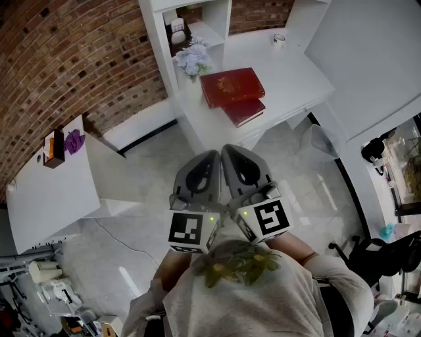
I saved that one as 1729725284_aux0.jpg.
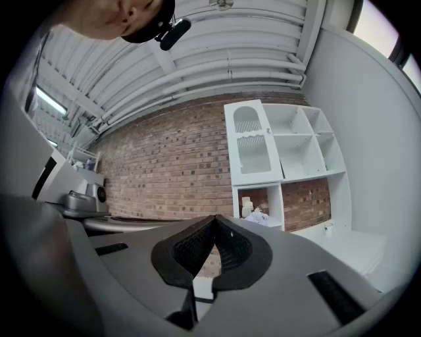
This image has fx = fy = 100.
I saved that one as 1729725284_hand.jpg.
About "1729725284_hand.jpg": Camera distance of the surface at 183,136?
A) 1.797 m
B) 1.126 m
B
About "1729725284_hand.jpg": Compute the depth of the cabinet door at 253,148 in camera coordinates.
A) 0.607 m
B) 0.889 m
A
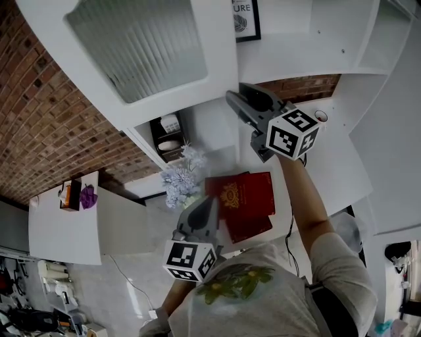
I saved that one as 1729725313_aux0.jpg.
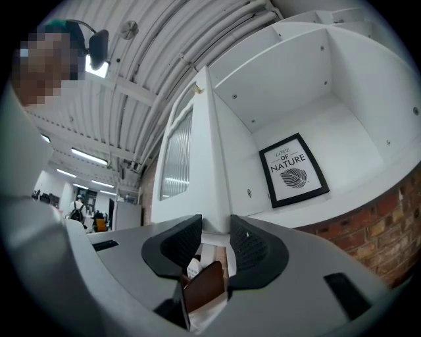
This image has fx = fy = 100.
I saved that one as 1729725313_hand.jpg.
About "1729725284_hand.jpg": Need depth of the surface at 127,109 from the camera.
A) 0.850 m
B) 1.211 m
B
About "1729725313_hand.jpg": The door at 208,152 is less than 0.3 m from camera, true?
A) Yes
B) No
A
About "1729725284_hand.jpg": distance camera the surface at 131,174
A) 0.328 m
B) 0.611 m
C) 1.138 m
C
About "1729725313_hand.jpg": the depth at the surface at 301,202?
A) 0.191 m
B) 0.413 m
A
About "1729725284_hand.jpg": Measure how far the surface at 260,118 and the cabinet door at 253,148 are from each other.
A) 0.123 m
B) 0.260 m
B
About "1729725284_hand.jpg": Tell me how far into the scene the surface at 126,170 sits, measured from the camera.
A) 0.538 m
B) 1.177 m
B
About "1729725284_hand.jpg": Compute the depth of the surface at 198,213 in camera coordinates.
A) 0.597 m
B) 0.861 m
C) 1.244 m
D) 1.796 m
B
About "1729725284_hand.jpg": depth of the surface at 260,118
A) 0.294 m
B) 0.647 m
B
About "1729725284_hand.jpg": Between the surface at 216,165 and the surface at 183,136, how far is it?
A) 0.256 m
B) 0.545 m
B
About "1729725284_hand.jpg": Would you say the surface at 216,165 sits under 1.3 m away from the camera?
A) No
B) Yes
B
